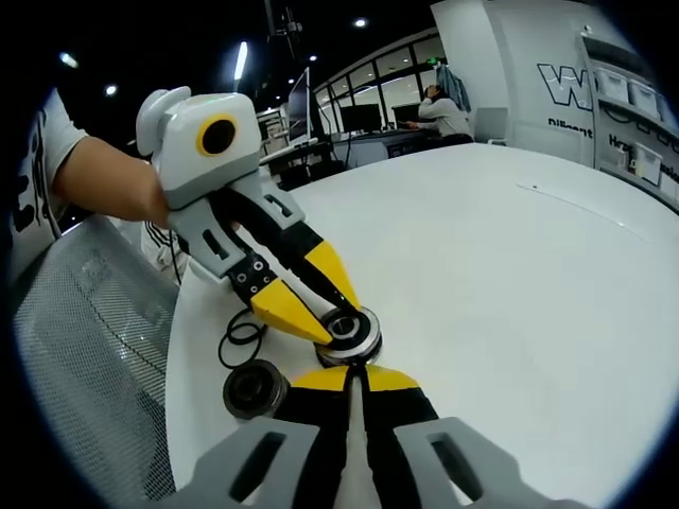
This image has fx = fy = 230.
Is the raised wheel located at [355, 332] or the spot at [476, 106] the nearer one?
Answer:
The raised wheel located at [355, 332], it seems.
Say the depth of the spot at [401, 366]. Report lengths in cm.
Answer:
12 cm or so.
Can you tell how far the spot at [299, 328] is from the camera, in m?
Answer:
0.11 m, roughly.
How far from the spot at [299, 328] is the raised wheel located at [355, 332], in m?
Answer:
Roughly 0.03 m in a straight line.
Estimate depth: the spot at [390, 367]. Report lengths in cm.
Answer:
12 cm or so.
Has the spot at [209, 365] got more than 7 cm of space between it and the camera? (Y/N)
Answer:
Y.
